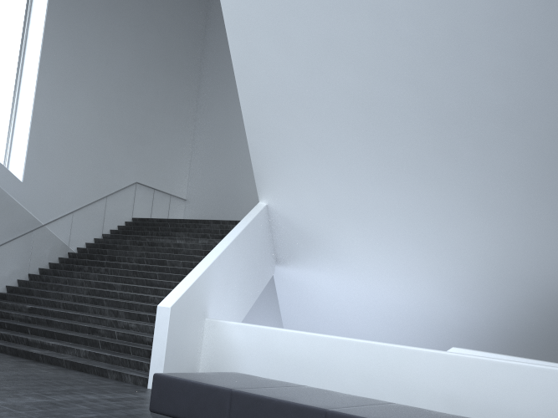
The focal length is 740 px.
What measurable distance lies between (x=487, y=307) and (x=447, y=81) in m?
5.17

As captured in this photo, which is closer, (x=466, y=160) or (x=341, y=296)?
(x=466, y=160)

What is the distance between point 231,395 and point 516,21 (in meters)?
6.05

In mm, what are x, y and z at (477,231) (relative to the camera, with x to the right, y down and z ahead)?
(3437, 388, 13122)

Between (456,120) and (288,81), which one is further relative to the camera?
(288,81)

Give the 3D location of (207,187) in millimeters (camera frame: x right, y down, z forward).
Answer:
(-2466, -729, 25292)

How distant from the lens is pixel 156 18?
23.2m

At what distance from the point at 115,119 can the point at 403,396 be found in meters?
13.7

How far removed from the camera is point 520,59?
10.2 metres

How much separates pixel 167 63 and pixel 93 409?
17.0m

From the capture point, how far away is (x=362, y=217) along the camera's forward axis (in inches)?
591

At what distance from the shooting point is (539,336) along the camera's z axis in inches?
553

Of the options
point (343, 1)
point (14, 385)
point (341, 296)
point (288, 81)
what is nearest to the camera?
point (14, 385)

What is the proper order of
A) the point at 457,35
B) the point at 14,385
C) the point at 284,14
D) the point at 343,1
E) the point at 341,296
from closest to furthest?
the point at 14,385
the point at 457,35
the point at 343,1
the point at 284,14
the point at 341,296

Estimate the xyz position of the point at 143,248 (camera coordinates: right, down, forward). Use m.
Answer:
(-3.49, 1.02, 18.93)

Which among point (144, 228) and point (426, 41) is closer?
point (426, 41)

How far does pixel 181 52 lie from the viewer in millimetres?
24939

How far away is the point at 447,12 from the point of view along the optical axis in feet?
34.2

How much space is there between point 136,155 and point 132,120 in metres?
1.07

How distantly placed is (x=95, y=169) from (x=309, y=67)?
9609 mm

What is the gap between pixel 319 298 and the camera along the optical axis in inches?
729

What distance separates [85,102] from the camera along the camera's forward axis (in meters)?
20.0

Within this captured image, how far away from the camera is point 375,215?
14.7 meters
